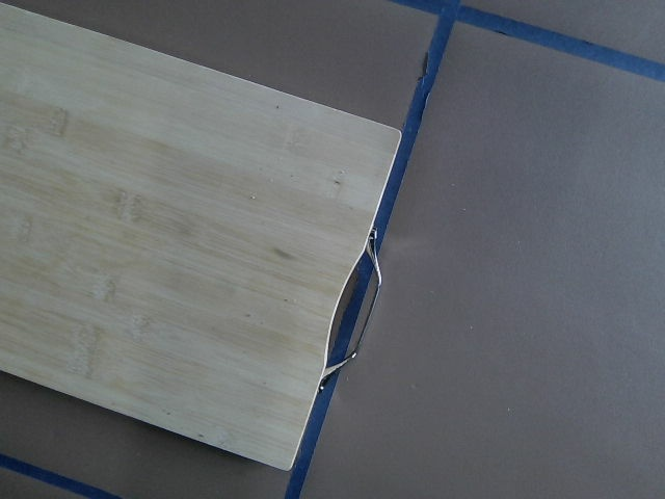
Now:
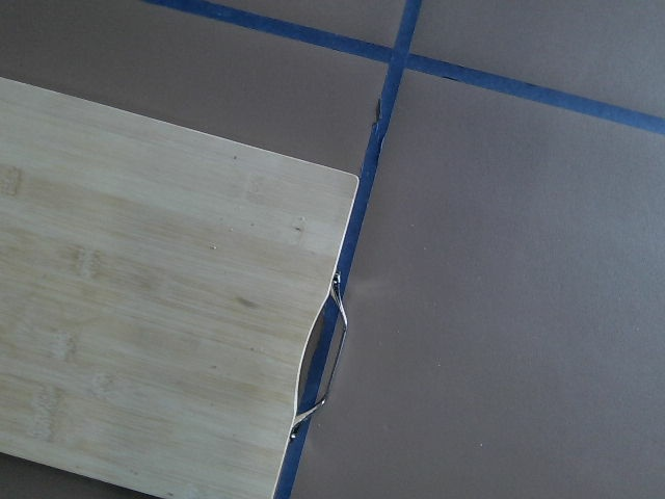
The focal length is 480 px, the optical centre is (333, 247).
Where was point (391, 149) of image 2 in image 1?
[436, 105]
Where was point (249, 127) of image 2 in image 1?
[293, 77]
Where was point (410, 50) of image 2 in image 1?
[462, 2]
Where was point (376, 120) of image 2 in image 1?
[422, 74]
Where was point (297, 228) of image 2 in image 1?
[336, 181]
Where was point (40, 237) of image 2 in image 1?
[83, 179]
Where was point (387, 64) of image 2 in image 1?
[437, 16]
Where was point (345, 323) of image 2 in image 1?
[379, 280]
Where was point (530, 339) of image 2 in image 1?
[567, 306]
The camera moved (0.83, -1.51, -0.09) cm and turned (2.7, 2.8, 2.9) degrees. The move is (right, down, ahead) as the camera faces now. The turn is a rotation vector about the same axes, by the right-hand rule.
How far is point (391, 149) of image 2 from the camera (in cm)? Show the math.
In image 1: (436, 105)
Lens distortion: small
With the camera's turn undone = (436, 105) rotated by (-2.7, -2.8, -2.9) degrees = (404, 126)
Shift in y = 126 - 149 = -23 px
Pixels from centre = 126 - 247 = -121 px
Depth = (focal length · move down - pixels from centre · move ahead) / shift = (480 · (-1.51) - (-121) · (-0.09)) / (-23) = (-724.8 - 10.89) / (-23) = -735.69 / (-23) = 32.0 cm
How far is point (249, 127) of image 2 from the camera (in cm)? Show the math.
In image 1: (293, 77)
Lens distortion: small
With the camera's turn undone = (293, 77) rotated by (-2.7, -2.8, -2.9) degrees = (262, 104)
Shift in y = 104 - 127 = -23 px
Pixels from centre = 104 - 247 = -143 px
Depth = (focal length · move down - pixels from centre · move ahead) / shift = (480 · (-1.51) - (-143) · (-0.09)) / (-23) = (-724.8 - 12.87) / (-23) = -737.67 / (-23) = 32.1 cm
